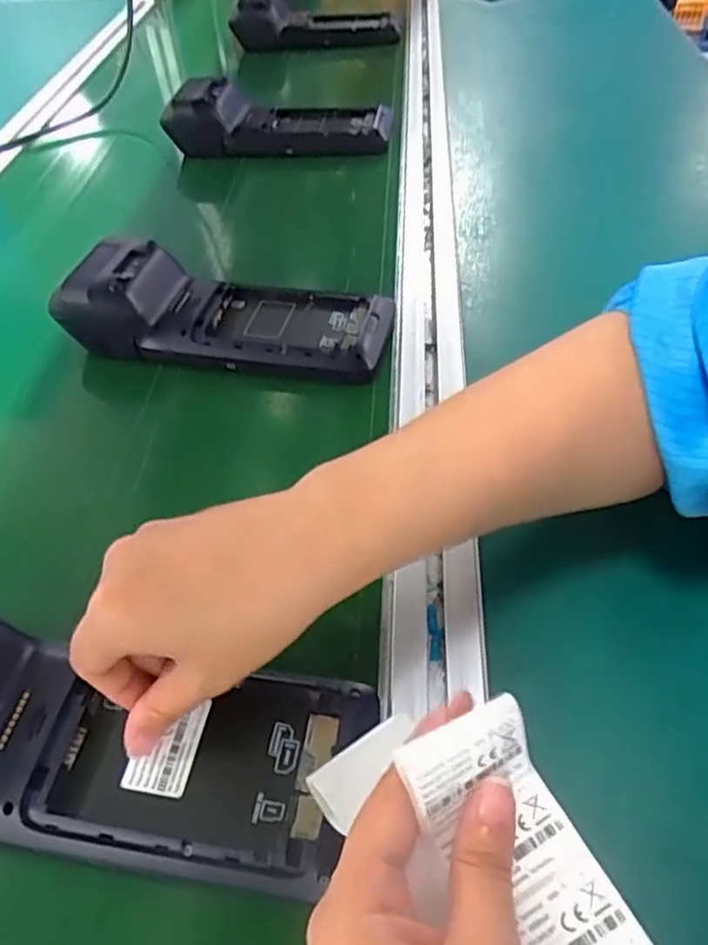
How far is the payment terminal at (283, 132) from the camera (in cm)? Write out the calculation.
Edges: (159, 119), (391, 119)
True size ≈ 23.2 cm
Size in pixels = 391 - 159 = 232 px
Focal length ≈ 670 px
Depth = focal length × true size / size in pixels = 670 × 23.2 / 232 = 67.0 cm
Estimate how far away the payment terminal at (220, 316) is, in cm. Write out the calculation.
Edges: (51, 295), (391, 331)
True size ≈ 23.2 cm
Size in pixels = √((391 - 51)² + (331 - 295)²) = 342 px
Depth = focal length × true size / size in pixels = 670 × 23.2 / 342 = 45.5 cm
